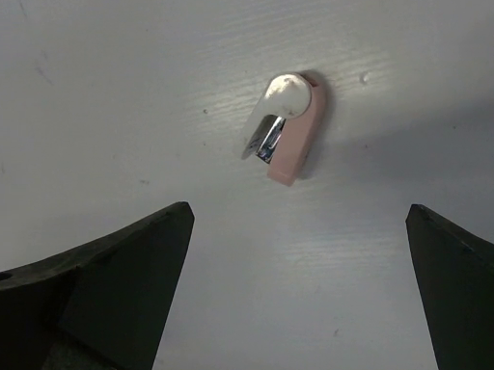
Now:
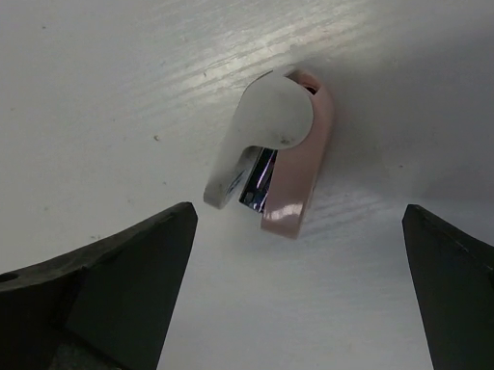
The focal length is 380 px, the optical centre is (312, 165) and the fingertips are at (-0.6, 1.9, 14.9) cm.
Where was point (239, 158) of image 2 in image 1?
[260, 122]
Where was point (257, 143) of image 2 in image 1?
[273, 112]
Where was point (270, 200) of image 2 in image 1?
[275, 157]
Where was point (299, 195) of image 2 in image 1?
[296, 155]
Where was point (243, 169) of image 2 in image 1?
[262, 131]
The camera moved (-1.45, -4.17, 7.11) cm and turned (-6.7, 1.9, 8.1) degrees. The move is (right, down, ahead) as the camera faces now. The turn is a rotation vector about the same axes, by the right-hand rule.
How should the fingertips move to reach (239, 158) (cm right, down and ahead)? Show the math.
Same point in image 1: (260, 122)
Lens distortion: small
Corrected for the turn = (260, 122) rotated by (6.7, -1.9, -8.1) degrees = (237, 85)
Disparity in y = 85 - 158 = -73 px
Pixels from centre = 85 - 165 = -80 px
Depth = (focal length × move down - pixels from centre × move ahead) / disparity = (380 × (-4.17) - (-80) × 7.11) / (-73) = (-1584.6 - (-568.8)) / (-73) = -1015.8 / (-73) = 13.9 cm
Right of the camera = (x - centre x) × depth / focal length = (239 - 312) × 13.9 / 380 = -2.7 cm
Down from the camera = (y - centre y) × depth / focal length = (158 - 165) × 13.9 / 380 = -0.3 cm
From the fingertips = (right, down, depth) - fingertips = (-2.7, -0.3, 13.9) - (-0.6, 1.9, 14.9) = (-2.1, -2.2, -1.0) cm
If I closed now, would that point be between the fingertips? no
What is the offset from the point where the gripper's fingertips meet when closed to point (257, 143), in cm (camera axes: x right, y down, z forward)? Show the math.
Same point in image 1: (273, 112)
Lens distortion: small
Corrected for the turn = (273, 112) rotated by (6.7, -1.9, -8.1) degrees = (249, 73)
Disparity in y = 73 - 143 = -70 px
Pixels from centre = 73 - 165 = -92 px
Depth = (focal length × move down - pixels from centre × move ahead) / disparity = (380 × (-4.17) - (-92) × 7.11) / (-70) = (-1584.6 - (-654.12)) / (-70) = -930.48 / (-70) = 13.3 cm
Right of the camera = (x - centre x) × depth / focal length = (257 - 312) × 13.3 / 380 = -1.9 cm
Down from the camera = (y - centre y) × depth / focal length = (143 - 165) × 13.3 / 380 = -0.8 cm
From the fingertips = (right, down, depth) - fingertips = (-1.9, -0.8, 13.3) - (-0.6, 1.9, 14.9) = (-1.3, -2.7, -1.6) cm
If I closed now, would that point be between the fingertips? no
